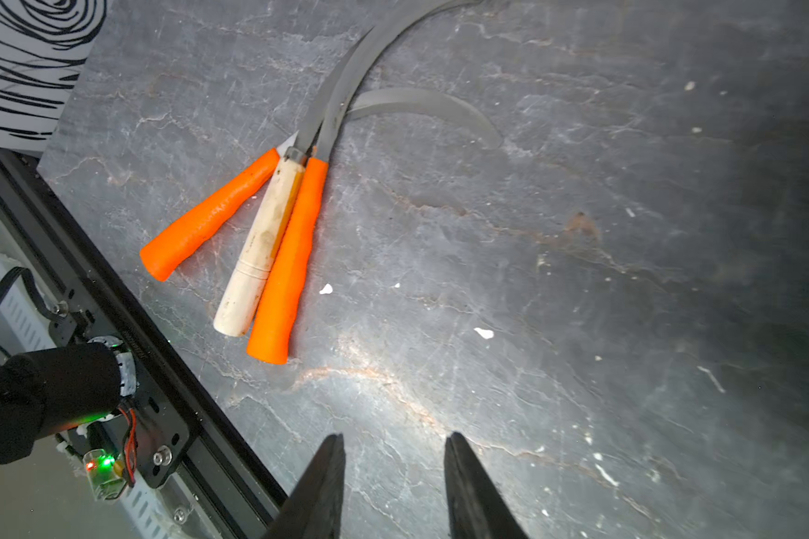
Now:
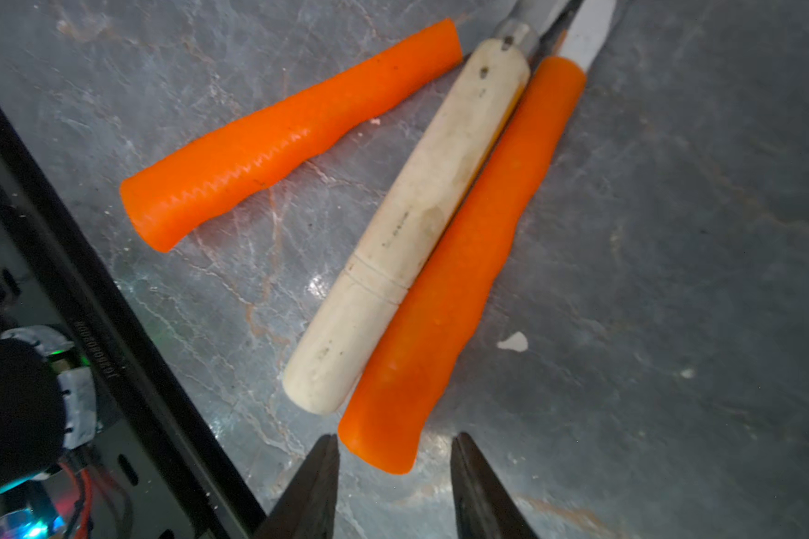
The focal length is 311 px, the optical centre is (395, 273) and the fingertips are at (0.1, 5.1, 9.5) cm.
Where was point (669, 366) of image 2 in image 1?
[390, 284]
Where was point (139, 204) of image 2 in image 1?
[149, 260]
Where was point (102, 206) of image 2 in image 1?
[133, 267]
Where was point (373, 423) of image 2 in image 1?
[261, 339]
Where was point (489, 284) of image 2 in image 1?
[305, 262]
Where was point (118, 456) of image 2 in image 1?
[148, 398]
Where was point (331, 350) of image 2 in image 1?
[229, 302]
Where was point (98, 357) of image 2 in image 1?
[135, 348]
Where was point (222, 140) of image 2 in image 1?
[183, 221]
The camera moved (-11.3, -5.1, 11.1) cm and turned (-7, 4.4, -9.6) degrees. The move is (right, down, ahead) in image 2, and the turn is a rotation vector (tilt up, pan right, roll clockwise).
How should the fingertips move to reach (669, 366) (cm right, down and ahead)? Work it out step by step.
Match in image 1: (390, 284)
Lens distortion: small
Corrected for the turn = (390, 284) rotated by (7, -4.4, 9.6) degrees = (367, 243)
Disparity in x = 367 - 669 = -302 px
Pixels from centre = 367 - 395 = -28 px
Depth = (focal length * move right - pixels from centre * move ahead) / disparity = (311 * (-11.3) - (-28) * 11.1) / (-302) = (-3514.3 - (-310.8)) / (-302) = -3203.5 / (-302) = 10.6 cm
Right of the camera ~ 9.4 cm
Down from the camera ~ 3.0 cm
Offset = (right, down, depth) - fingertips = (9.4, 3.0, 10.6) - (0.1, 5.1, 9.5) = (9.3, -2.1, 1.1) cm
If I closed now, would that point be between the fingertips? no
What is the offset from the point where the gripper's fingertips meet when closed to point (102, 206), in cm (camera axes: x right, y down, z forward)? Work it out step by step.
Match in image 1: (133, 267)
Lens distortion: small, but non-square pixels can throw off triangulation
Depth ~ 16.0 cm
Right of the camera ~ -15.1 cm
Down from the camera ~ -3.2 cm
Offset = (right, down, depth) - fingertips = (-15.1, -3.2, 16.0) - (0.1, 5.1, 9.5) = (-15.2, -8.3, 6.5) cm
If I closed now, would that point be between the fingertips? no
